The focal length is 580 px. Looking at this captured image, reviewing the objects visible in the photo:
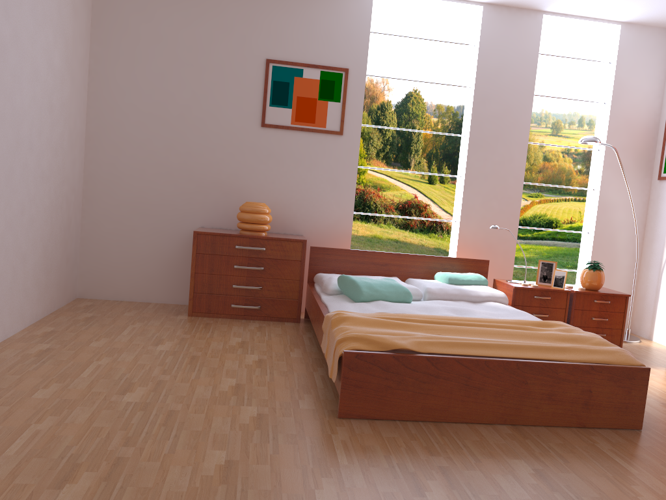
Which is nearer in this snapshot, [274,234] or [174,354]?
[174,354]

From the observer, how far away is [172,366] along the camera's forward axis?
9.79 feet

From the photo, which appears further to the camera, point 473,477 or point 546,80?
point 546,80

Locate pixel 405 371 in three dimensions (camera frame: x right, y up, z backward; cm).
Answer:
(31, -53, -250)

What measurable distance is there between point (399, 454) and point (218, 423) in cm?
73

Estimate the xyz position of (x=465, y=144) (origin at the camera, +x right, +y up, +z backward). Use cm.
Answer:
(110, 87, -478)

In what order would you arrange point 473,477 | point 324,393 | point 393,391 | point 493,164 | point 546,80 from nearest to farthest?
point 473,477, point 393,391, point 324,393, point 493,164, point 546,80

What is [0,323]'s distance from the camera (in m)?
3.12

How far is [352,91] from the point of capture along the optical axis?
4.55 m

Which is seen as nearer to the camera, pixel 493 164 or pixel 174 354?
pixel 174 354

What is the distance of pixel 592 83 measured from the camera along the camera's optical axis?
6.53m

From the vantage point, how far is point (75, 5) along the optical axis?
392 cm

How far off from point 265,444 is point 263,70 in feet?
10.3

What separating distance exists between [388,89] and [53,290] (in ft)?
14.2

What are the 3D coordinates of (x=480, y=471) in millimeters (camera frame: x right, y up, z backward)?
(537, -805, -2104)

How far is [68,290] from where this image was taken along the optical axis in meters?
4.23

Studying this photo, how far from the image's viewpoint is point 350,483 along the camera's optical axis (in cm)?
193

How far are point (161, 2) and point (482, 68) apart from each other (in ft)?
8.33

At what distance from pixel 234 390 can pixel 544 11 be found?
392 cm

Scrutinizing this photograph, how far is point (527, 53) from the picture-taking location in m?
4.69

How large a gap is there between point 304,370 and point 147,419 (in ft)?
3.31

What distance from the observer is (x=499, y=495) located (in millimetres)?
1936

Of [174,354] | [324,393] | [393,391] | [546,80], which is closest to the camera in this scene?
[393,391]
